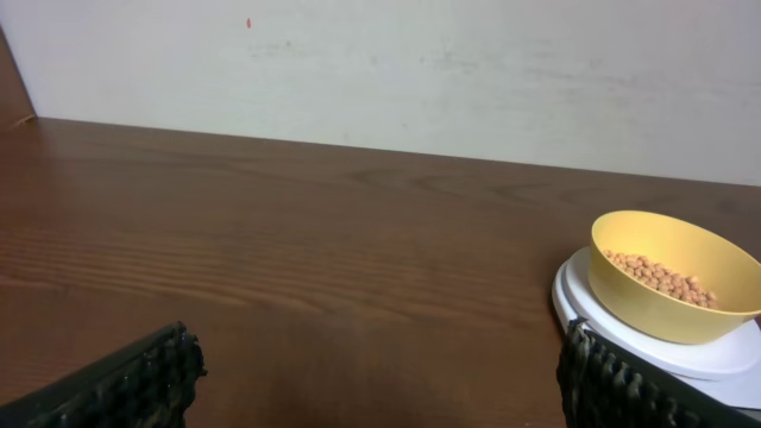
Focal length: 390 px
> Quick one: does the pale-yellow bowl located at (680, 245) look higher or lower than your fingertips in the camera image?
higher
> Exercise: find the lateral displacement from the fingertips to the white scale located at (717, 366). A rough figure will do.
right: 23 cm
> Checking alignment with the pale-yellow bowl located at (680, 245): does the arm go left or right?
right
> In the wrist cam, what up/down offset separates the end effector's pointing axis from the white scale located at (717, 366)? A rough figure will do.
down: 14 cm
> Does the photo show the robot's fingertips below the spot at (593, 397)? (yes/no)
no
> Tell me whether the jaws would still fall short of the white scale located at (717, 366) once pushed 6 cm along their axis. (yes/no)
yes
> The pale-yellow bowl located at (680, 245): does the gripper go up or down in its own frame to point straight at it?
down
